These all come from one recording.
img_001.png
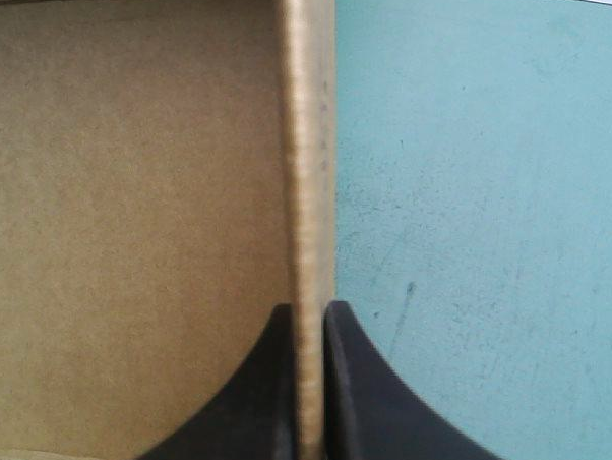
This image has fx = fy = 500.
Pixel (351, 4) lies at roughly 22 inches from the camera.
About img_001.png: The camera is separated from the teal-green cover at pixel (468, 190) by 18 inches.
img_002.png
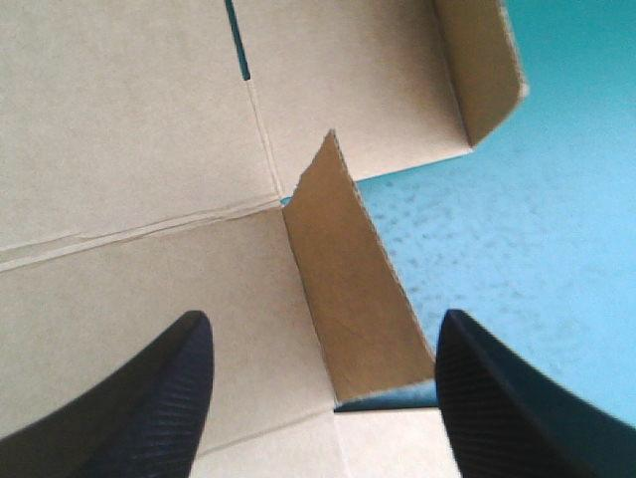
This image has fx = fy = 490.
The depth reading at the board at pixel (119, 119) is 9 inches.
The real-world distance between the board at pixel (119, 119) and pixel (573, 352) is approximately 10 inches.
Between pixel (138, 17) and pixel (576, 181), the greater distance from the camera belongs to pixel (576, 181).
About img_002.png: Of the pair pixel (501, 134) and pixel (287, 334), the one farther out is pixel (501, 134).
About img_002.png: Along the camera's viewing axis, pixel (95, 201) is 9 inches out.
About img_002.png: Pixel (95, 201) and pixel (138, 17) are 3 inches apart.
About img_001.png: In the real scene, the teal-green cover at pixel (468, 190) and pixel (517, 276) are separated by 3 inches, point to point.
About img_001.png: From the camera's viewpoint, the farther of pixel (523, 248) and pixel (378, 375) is pixel (523, 248).
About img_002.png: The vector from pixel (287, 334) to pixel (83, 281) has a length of 4 inches.
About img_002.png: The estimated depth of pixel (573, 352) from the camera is 10 inches.
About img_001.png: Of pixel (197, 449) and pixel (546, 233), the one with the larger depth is pixel (546, 233).
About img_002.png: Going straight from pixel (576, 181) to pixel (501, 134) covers 2 inches.
